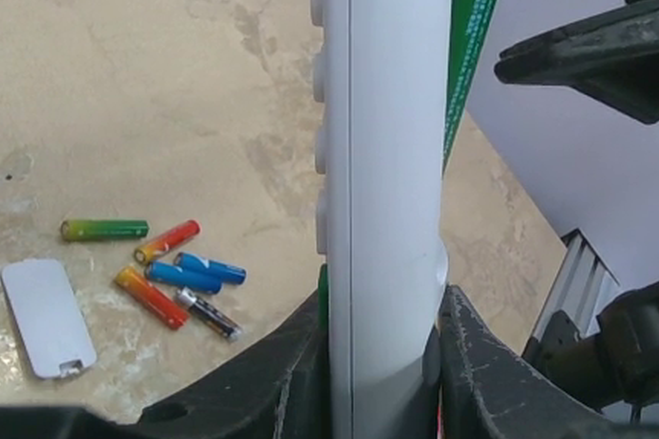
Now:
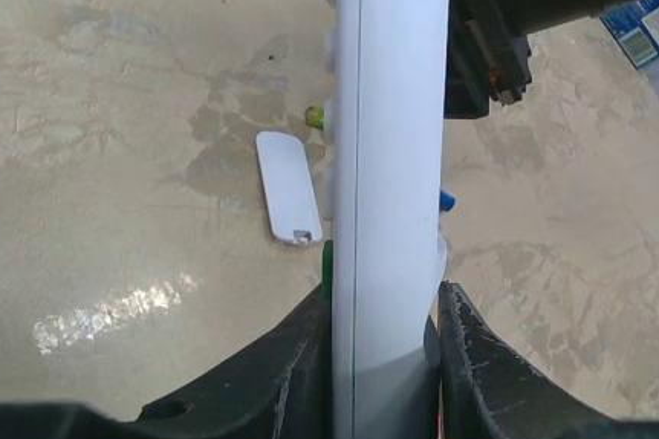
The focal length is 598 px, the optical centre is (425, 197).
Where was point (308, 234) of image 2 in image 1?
[77, 363]
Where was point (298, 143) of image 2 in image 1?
[57, 264]
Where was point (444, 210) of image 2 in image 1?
[237, 283]
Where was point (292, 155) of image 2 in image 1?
[50, 280]
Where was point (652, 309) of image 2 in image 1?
hidden
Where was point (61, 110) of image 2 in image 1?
out of view
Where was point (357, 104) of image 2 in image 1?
moved
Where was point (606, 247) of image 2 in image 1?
hidden
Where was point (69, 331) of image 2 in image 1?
out of view
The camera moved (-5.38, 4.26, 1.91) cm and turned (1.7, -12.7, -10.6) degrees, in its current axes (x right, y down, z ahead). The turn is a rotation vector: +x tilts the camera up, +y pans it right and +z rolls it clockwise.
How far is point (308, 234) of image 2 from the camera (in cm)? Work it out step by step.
Same point in image 1: (77, 363)
Lens distortion: small
With the camera's turn undone = (77, 363) rotated by (-1.7, 12.7, 10.6) degrees = (211, 315)
Shift in x = 211 - 308 = -97 px
Pixels from centre = 211 - 425 = -214 px
Depth = (focal length * move right - pixels from centre * move ahead) / shift = (598 * (-5.38) - (-214) * 1.91) / (-97) = (-3217.24 - (-408.74)) / (-97) = -2808.5 / (-97) = 29.0 cm
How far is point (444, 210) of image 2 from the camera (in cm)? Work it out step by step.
Same point in image 1: (237, 283)
Lens distortion: small
With the camera's turn undone = (237, 283) rotated by (-1.7, 12.7, 10.6) degrees = (361, 274)
Shift in x = 361 - 444 = -83 px
Pixels from centre = 361 - 425 = -64 px
Depth = (focal length * move right - pixels from centre * move ahead) / shift = (598 * (-5.38) - (-64) * 1.91) / (-83) = (-3217.24 - (-122.24)) / (-83) = -3095 / (-83) = 37.3 cm
